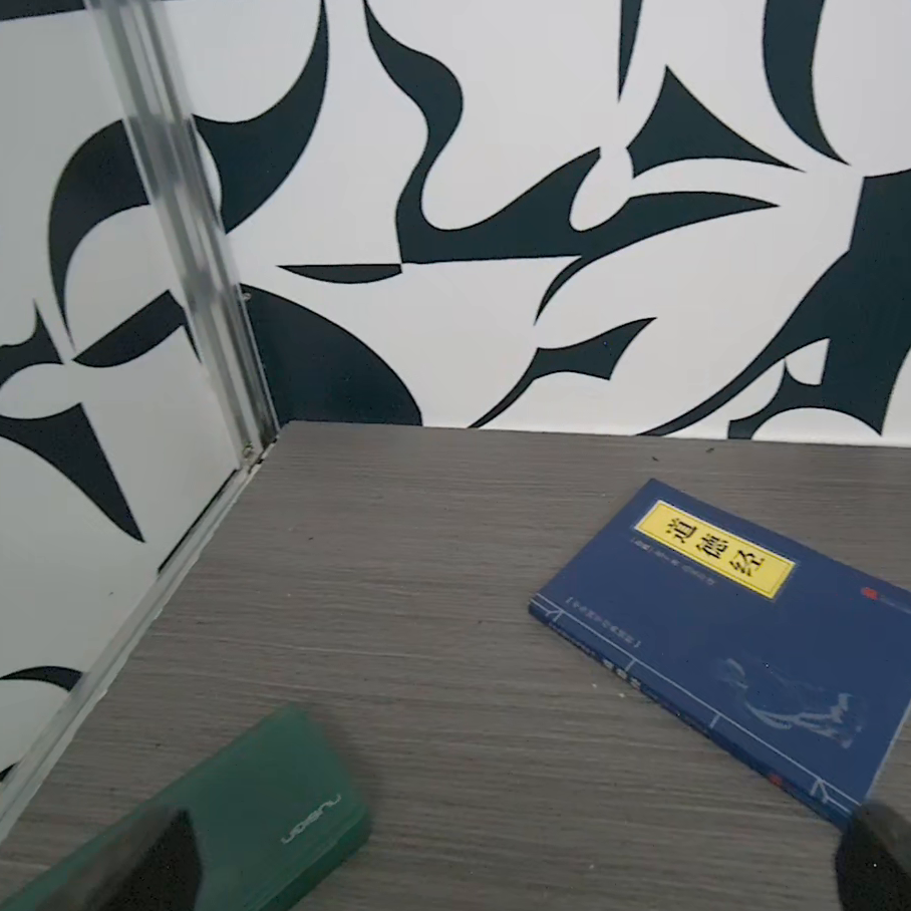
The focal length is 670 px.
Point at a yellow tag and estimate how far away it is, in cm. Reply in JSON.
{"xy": [755, 567], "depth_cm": 39.5}
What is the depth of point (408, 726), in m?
0.34
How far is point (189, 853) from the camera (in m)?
0.10
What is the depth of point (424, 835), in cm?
30.3
